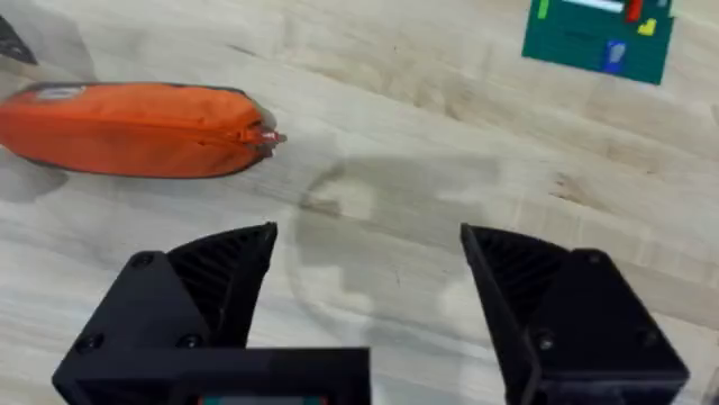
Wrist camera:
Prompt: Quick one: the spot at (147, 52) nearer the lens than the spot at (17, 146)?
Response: no

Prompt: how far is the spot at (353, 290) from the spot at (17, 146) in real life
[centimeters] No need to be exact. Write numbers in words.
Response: thirty-two centimetres

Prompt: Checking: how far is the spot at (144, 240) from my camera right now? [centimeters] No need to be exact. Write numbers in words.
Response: forty-two centimetres

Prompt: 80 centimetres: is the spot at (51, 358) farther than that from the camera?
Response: no

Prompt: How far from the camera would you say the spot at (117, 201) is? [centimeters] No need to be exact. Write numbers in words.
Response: forty-one centimetres

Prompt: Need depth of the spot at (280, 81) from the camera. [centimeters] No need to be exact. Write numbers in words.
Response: forty-two centimetres

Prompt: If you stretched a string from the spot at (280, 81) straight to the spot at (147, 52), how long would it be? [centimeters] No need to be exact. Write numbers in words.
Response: thirteen centimetres

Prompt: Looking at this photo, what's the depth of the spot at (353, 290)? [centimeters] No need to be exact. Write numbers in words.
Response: forty-four centimetres

